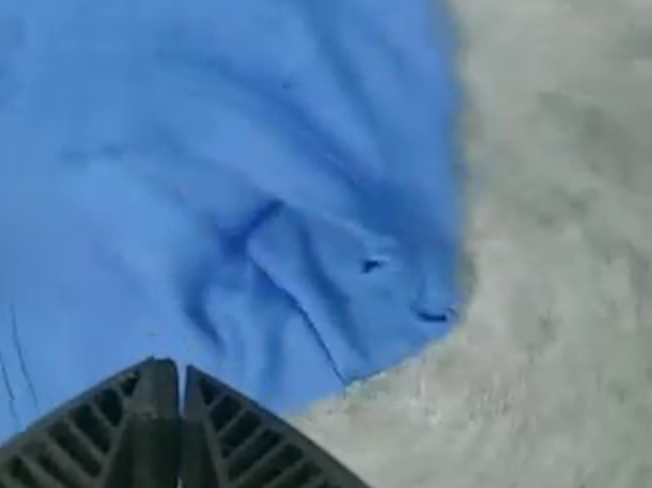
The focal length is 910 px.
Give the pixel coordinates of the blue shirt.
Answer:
[161, 99]

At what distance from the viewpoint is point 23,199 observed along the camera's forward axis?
9.43 inches

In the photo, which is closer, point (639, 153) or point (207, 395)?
point (207, 395)

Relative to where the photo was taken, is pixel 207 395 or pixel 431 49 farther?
pixel 431 49

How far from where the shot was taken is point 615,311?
27.1 centimetres

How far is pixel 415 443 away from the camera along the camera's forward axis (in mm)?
271

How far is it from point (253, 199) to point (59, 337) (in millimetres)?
66

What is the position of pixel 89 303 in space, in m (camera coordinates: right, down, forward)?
(-0.065, 0.016, 0.245)

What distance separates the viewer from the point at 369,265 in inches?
10.06

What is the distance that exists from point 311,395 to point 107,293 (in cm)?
6.4

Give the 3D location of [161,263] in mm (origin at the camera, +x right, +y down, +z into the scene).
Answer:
(-45, 5, 243)

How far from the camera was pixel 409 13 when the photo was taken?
249 mm

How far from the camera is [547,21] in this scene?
258 millimetres

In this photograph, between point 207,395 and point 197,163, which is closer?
point 207,395

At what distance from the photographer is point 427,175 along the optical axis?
0.256 metres

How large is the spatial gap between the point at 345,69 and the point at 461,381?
96 millimetres

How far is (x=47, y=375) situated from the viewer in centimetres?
24.7

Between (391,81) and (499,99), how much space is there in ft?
0.103
